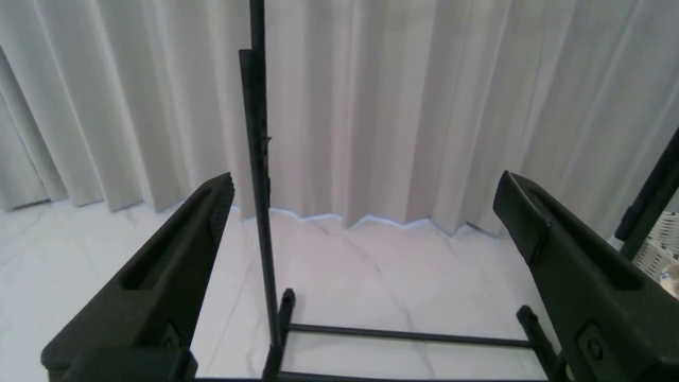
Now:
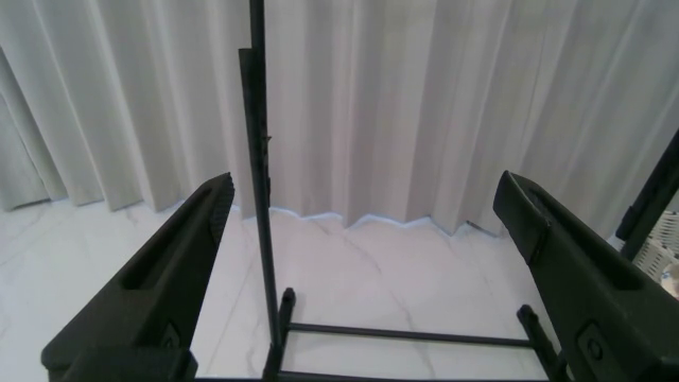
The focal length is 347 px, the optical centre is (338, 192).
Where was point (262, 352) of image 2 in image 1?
[262, 353]
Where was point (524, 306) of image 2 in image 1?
[524, 306]
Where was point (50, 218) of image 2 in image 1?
[50, 218]
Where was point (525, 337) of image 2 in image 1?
[525, 338]
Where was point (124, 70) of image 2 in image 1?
[124, 71]
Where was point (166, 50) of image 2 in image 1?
[166, 51]
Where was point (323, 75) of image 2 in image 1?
[322, 76]
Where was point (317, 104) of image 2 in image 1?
[317, 105]
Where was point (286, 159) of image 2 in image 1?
[286, 160]
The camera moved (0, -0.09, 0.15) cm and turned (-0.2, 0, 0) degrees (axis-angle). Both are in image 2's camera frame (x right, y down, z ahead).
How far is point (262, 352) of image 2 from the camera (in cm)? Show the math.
In image 1: (262, 353)
Lens distortion: small
With the camera's turn undone = (262, 353) rotated by (0.2, 0, 0) degrees = (262, 352)
Disparity in x = 262 − 262 = 0 px, too small to triangulate
Depth ≈ 90.1 cm
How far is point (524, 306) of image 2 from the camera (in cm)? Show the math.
In image 1: (524, 306)
Lens distortion: small
With the camera's turn undone = (524, 306) rotated by (0.2, 0, 0) degrees = (524, 305)
Disparity in y = 305 − 306 = -1 px, too small to triangulate
Depth ≈ 103.8 cm
